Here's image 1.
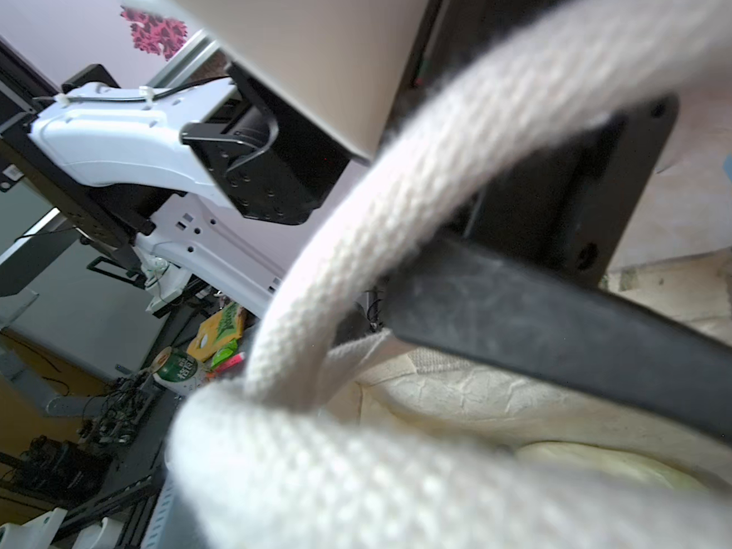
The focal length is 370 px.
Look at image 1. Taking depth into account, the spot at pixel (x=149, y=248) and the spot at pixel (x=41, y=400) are 294.5 centimeters apart.
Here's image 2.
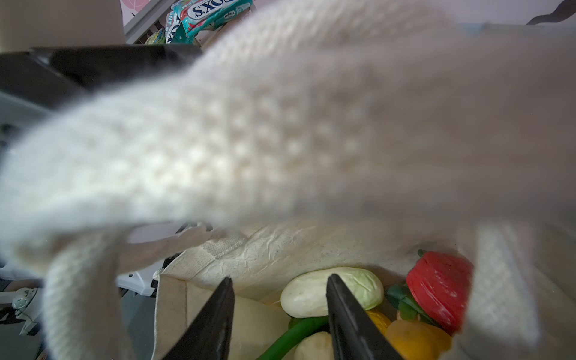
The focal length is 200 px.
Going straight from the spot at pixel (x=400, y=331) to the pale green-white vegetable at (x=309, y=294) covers 10.4 centimeters.
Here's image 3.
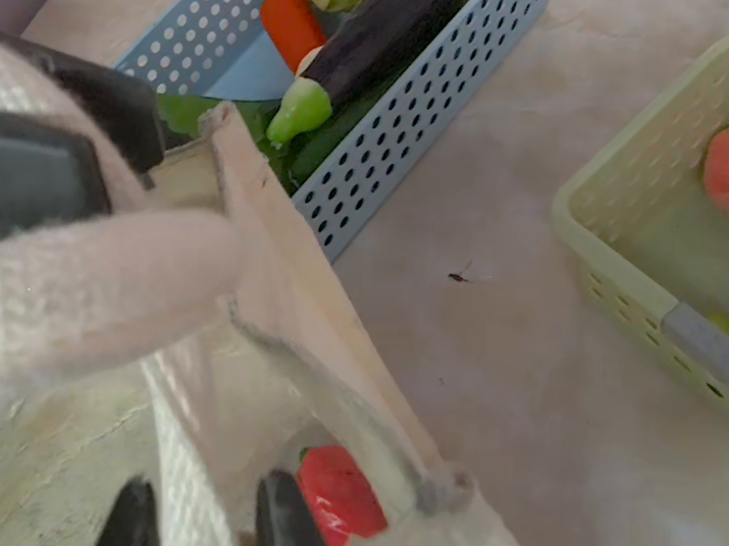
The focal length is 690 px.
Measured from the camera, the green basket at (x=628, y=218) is 40.2 centimeters away.
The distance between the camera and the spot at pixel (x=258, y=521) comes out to 9.6 centimeters.
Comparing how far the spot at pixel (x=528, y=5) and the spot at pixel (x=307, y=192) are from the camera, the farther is the spot at pixel (x=528, y=5).
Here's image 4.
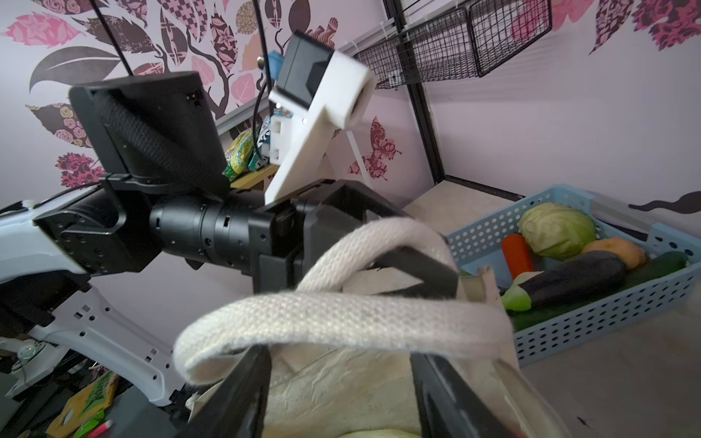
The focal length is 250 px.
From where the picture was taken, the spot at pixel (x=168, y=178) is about 15.3 centimeters away.
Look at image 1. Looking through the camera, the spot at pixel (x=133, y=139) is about 28.6 centimeters away.
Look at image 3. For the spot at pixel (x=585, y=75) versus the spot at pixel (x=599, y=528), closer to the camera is the spot at pixel (x=599, y=528).
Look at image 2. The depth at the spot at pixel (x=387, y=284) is 27.5 centimeters.
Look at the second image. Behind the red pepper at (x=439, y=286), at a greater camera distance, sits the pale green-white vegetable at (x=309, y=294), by 4.8 centimeters.
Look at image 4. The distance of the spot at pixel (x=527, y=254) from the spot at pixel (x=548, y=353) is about 15.8 centimeters.
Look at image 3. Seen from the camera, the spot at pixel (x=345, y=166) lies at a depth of 40.0 centimeters.
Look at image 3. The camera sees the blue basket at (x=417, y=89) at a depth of 42.1 centimeters.
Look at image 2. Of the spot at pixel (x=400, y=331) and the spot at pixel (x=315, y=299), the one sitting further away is the spot at pixel (x=315, y=299).
